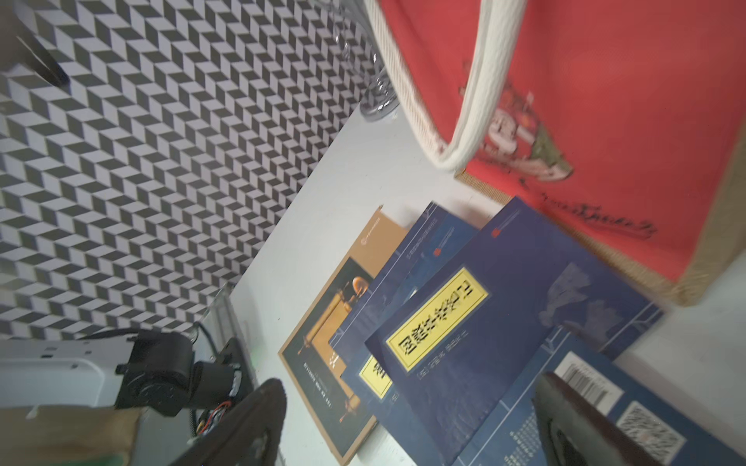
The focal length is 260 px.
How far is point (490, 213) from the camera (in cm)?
30.3
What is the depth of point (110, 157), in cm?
47.4
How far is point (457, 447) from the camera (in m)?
0.180
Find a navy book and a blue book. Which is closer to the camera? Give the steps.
Navy book: at (439, 228), depth ≈ 25.4 cm
Blue book: at (454, 346), depth ≈ 20.2 cm
Compare the depths: 20.2 < 25.4
Closer to the camera: blue book
